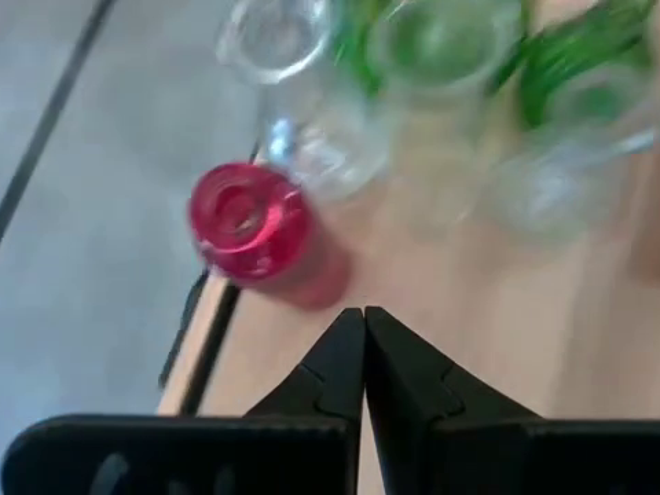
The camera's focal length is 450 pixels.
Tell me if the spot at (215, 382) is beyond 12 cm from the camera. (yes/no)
Yes
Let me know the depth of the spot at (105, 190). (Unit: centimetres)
145.6 cm
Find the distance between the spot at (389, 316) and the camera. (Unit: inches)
3.9 in
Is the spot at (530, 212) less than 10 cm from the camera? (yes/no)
No
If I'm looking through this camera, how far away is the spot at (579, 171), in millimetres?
267 mm
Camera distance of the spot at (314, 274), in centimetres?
22.4 cm
